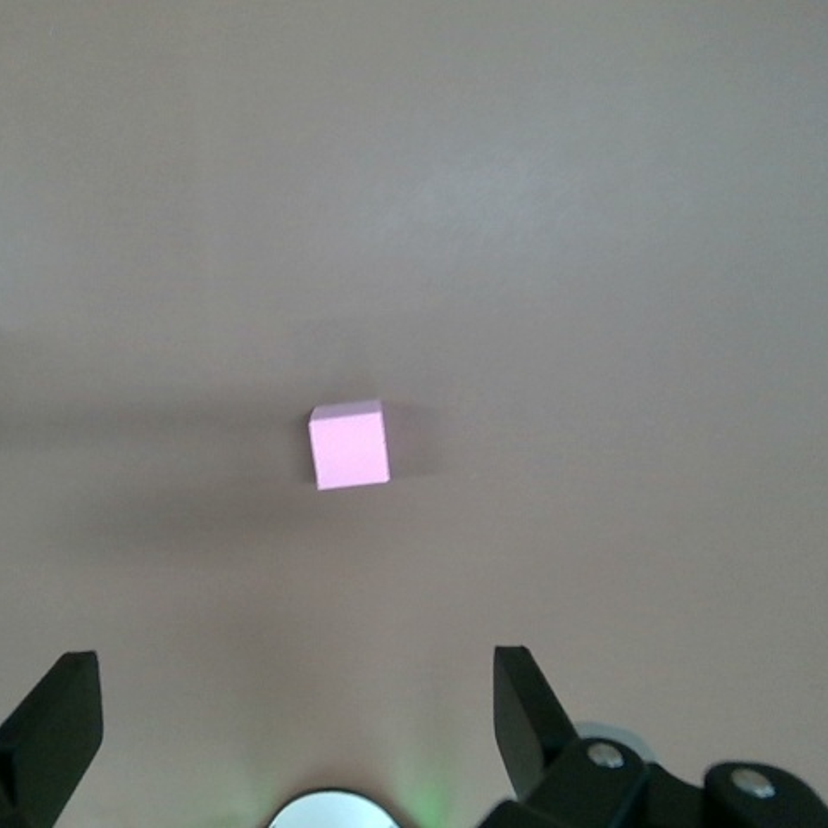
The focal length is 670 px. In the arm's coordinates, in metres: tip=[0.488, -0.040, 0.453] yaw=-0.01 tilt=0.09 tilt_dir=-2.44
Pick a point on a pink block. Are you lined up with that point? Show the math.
Pink block: pixel (347, 432)
Where the gripper would land: (360, 394)
Gap right in the image ≈ -0.009 m
Gap up in the image ≈ -0.024 m
Image right, in the arm's axes = (cos(yaw), sin(yaw)) = (cos(-0.01), sin(-0.01)) = (1.000, -0.010)
Image up, in the arm's axes = (-sin(yaw), cos(yaw)) = (0.010, 1.000)
Move = gap right × image right + gap up × image up = -0.009 × (1.000, -0.010) + (-0.024) × (0.010, 1.000) = (-0.009, -0.024) m
Goal = tip + move = (0.488, -0.040) + (-0.009, -0.024) = (0.479, -0.064) m
Length of the move = √((-0.009)² + (-0.024)²) = 0.026 m
Lined up (within 0.02 m)? 0.026 ≥ 0.02, so no
